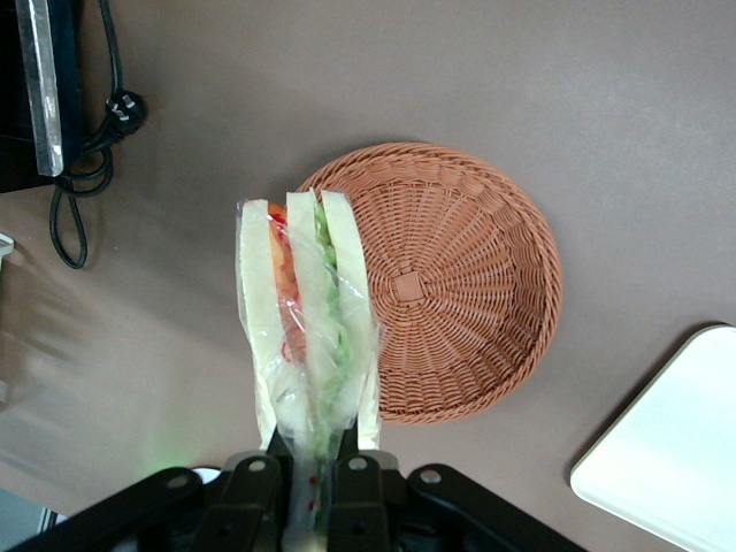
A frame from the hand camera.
How far is point (421, 158) to the sandwich at pixel (307, 322)? Tell me briefly.

approx 27.8 centimeters

So how far away from us is the sandwich at pixel (307, 322) in this picture? Tell me briefly.

14.5 centimeters, roughly.

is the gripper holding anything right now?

yes, it's holding a sandwich in clear plastic wrap.

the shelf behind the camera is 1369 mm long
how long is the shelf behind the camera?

1369 mm

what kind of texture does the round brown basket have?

a woven wicker texture

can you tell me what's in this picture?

a gripper has a wrapped sandwich next to a round brown woven basket on a greyish table, with a black cable at the top left and a white object with rounded corners on the right.

I'd like to know how much farther point (508, 412) is than point (704, 280) from where the camera is. Tell me briefly.

Approximately 8.8 centimeters.

